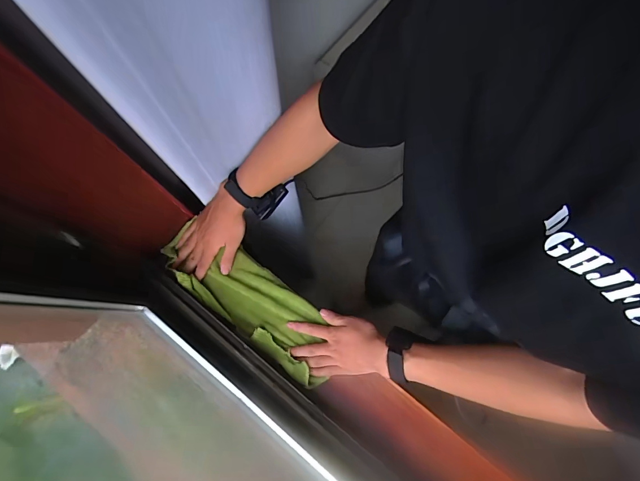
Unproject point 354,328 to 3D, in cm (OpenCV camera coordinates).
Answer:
(5.3, 13.6, 55.2)

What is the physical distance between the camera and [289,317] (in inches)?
24.25

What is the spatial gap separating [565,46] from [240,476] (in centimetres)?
68.1

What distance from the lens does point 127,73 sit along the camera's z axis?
0.296m

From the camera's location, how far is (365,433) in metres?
0.590

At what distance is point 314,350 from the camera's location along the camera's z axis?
1.922ft

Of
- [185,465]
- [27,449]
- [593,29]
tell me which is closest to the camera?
[593,29]

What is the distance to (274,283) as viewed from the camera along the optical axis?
0.627 metres

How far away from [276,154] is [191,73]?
180mm

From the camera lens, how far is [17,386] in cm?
102.8

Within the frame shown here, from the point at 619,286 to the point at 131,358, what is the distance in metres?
0.673

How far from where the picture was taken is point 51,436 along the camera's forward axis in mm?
1167

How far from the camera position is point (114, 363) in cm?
62.2

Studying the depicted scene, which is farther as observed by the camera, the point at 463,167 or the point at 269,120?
the point at 269,120

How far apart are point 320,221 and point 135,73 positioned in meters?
1.137

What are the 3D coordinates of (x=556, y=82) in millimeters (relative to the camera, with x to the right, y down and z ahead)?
(134, -90, 199)

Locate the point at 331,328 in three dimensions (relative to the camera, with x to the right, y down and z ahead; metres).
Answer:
(0.019, 0.146, 0.588)

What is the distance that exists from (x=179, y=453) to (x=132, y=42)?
0.589 metres

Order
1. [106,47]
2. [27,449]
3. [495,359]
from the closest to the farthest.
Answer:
[106,47], [495,359], [27,449]

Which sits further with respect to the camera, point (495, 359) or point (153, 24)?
point (495, 359)

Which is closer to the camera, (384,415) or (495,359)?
(495,359)

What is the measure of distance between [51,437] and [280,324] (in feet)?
3.589

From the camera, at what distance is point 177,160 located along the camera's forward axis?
1.525ft
